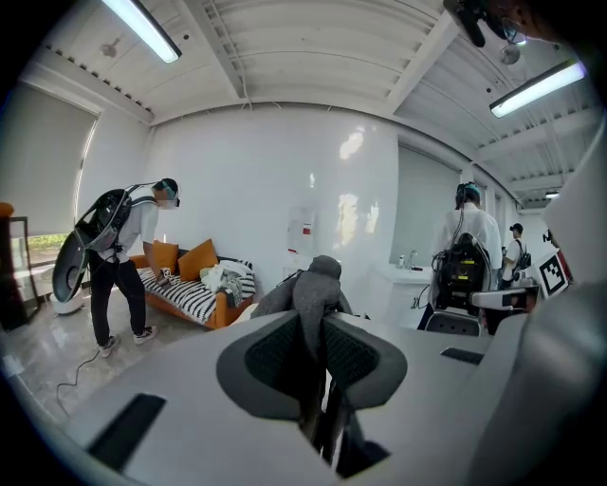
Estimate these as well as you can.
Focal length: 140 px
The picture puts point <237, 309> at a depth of 1.11 m.
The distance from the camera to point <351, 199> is 1.55 m.
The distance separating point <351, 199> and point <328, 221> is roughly 0.36 m.
